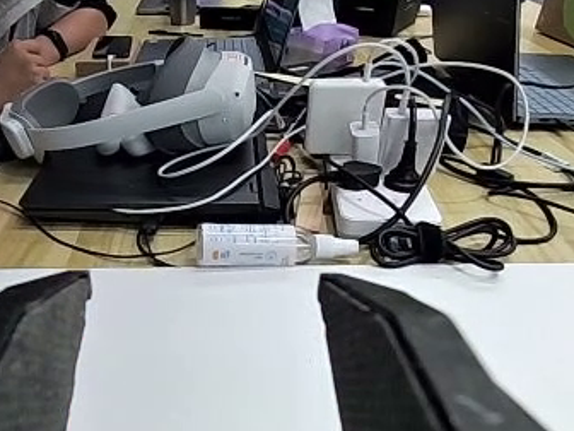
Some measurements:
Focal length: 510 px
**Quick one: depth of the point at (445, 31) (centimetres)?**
98.5 centimetres

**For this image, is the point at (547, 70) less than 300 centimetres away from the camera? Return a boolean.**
true

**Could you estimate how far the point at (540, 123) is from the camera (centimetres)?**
79.6 centimetres

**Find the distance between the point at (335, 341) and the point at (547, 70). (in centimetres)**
104.5 centimetres

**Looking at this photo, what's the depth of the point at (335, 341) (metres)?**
0.095 metres

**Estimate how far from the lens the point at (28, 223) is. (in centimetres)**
49.9 centimetres

